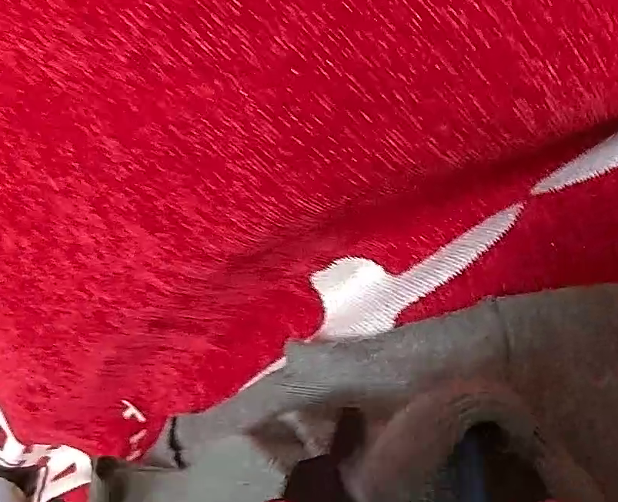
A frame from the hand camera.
Camera-to-pixel (222, 252) range in cm? Answer in JSON. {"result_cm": 18.6}
What's the distance from my viewpoint to pixel (594, 269) in cm? Answer in JSON. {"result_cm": 14.1}
At what distance from the camera does pixel (258, 336) appear in cm? Answer in JSON. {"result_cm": 26.1}
For this image, determine the depth of pixel (44, 290). (Unit: cm) Answer in JSON. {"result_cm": 23.7}
For the log: distance between pixel (222, 252) and pixel (606, 242) in cm? Answer in JSON. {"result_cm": 14.4}
Quick check: how far is pixel (340, 101) from pixel (322, 470) in cm? Answer in JSON. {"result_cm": 10.1}
How far into the scene is pixel (606, 242), counting from the camera in cm? Answer in JSON. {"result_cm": 14.3}
